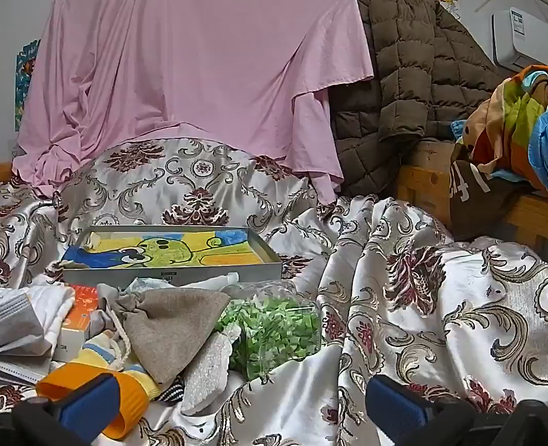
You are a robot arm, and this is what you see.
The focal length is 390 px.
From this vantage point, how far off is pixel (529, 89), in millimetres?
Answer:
477 millimetres
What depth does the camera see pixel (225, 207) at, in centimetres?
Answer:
88.4 centimetres
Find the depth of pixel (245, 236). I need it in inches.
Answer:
32.8 inches
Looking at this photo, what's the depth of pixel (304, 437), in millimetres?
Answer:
277 millimetres
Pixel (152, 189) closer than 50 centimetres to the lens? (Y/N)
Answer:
N
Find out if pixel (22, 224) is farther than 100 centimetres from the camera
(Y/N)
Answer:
N
